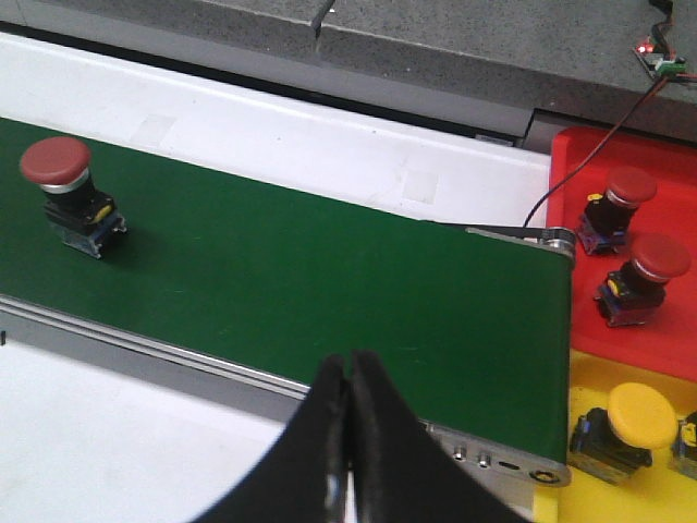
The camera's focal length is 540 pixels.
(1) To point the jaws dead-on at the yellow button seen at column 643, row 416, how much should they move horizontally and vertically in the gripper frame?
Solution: 16.2 cm to the right / 12.2 cm down
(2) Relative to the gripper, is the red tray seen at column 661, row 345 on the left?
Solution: no
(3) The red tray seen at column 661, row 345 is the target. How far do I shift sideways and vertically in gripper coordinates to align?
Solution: 23.7 cm to the right / 14.3 cm down
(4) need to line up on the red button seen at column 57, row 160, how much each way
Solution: 17.3 cm to the left / 0.8 cm up
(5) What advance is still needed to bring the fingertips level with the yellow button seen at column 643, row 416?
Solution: 15.3 cm
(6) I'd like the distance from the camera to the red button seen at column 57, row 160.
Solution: 31.6 cm
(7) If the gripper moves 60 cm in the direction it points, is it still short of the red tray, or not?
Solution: no
